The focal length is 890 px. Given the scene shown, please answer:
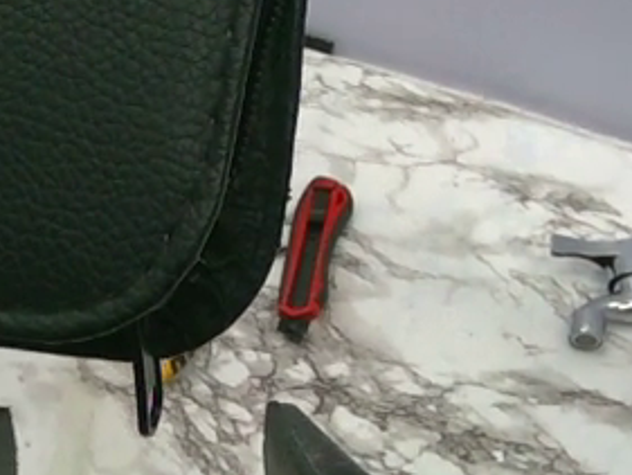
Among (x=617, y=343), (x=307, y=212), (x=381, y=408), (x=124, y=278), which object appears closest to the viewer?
(x=124, y=278)

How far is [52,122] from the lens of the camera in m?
0.119

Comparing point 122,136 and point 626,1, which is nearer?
point 122,136

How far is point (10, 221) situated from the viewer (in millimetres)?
119

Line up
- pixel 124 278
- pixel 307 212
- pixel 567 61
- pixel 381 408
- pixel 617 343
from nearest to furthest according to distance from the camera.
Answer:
pixel 124 278
pixel 381 408
pixel 617 343
pixel 307 212
pixel 567 61

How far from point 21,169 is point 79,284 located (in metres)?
0.018

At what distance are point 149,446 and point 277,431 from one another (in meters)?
0.432

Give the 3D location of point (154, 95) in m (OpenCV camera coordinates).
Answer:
(-0.022, -0.019, 0.117)

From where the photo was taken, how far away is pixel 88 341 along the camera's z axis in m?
0.118

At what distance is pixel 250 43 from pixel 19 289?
0.149ft

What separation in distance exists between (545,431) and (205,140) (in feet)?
1.549

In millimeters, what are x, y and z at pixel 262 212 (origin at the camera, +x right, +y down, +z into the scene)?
(-8, -4, 133)

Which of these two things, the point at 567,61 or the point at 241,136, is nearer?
the point at 241,136

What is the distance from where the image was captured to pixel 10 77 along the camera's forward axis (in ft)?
0.396

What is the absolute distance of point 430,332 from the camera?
0.601 metres

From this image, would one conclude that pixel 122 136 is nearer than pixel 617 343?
Yes

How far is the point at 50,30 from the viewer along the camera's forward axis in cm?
12.1

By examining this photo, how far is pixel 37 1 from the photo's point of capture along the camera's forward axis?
12.1 centimetres

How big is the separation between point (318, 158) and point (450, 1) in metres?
0.167

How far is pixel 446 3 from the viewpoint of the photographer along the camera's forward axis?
763 millimetres

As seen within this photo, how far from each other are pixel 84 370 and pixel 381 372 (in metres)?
0.197

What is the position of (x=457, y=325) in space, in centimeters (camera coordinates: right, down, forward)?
(9.2, 5.9, 60.5)

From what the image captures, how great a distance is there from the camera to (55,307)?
0.383 feet
